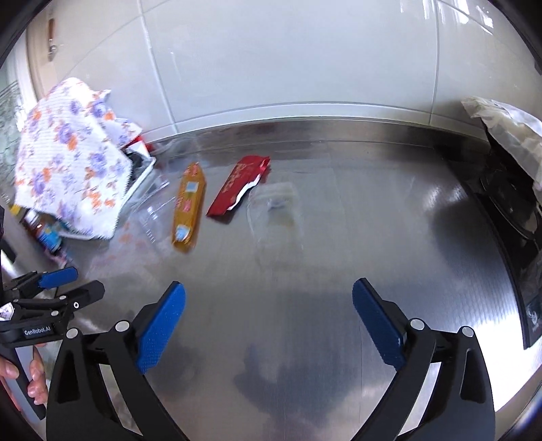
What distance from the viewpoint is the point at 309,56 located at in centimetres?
28.2

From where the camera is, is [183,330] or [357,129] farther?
[357,129]

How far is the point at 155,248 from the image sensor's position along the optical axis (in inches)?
10.30

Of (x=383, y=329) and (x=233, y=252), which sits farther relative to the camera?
(x=233, y=252)

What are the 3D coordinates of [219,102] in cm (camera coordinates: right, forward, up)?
(-10.4, 36.7, 24.6)

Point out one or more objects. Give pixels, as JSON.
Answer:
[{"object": "black stove", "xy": [508, 217]}, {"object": "white bag", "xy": [505, 126]}]

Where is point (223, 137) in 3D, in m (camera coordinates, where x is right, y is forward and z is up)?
(-0.103, 0.419, 0.187)

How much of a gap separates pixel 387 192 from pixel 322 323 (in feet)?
0.698

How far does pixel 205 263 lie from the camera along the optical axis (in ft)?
0.772

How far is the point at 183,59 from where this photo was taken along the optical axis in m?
0.291

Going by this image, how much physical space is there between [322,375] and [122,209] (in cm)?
42.9

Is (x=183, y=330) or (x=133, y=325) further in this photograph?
(x=183, y=330)

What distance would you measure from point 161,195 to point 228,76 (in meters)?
0.263

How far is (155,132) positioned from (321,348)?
53.5 cm

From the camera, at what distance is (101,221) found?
28.3 cm

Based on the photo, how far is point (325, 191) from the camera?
29.0 cm

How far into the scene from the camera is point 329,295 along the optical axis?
0.188 metres

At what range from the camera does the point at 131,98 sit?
0.343m
